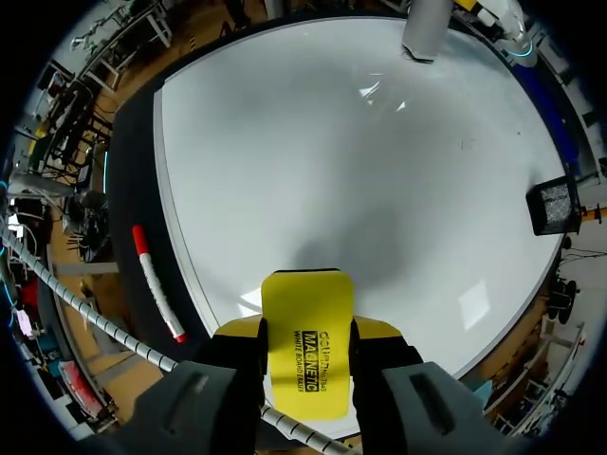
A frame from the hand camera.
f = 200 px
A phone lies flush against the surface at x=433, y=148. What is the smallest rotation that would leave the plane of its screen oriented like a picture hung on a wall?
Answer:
90 degrees
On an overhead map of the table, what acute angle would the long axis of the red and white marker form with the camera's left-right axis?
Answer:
60 degrees
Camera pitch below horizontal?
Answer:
83 degrees
